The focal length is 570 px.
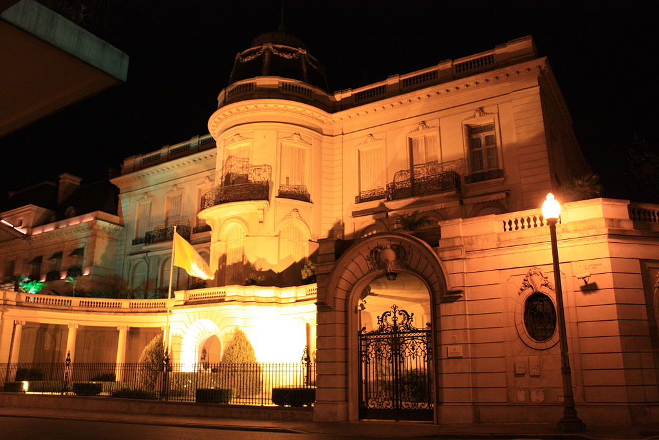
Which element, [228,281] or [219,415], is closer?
[219,415]

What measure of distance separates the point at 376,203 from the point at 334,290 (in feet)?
51.2

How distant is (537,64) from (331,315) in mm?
18963

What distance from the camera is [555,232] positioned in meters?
14.8

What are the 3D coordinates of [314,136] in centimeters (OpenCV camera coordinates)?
(-96, -527, 3609)

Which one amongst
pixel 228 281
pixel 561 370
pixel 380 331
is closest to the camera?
pixel 561 370

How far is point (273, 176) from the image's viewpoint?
113 ft

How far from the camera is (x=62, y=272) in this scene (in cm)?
4669

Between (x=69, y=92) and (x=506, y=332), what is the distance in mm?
14007

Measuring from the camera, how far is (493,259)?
16.9 meters

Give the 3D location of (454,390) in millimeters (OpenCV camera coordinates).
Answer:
(3557, 4871, 16234)

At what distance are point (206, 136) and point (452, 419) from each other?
31.9m

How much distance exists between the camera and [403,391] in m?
17.8

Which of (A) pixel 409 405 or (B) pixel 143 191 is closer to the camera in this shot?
(A) pixel 409 405

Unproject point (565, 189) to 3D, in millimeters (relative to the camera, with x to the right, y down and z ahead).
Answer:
(11036, -1415, 26594)

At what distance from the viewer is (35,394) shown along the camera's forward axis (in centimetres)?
2591

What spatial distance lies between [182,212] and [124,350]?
11148 millimetres

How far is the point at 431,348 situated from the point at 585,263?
5.22 m

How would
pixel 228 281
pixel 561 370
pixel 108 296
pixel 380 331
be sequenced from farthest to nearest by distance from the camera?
pixel 108 296 > pixel 228 281 > pixel 380 331 > pixel 561 370

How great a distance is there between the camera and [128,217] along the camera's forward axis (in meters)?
46.5

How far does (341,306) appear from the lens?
18.5 metres

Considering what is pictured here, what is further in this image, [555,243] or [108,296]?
[108,296]

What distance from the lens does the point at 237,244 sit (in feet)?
111
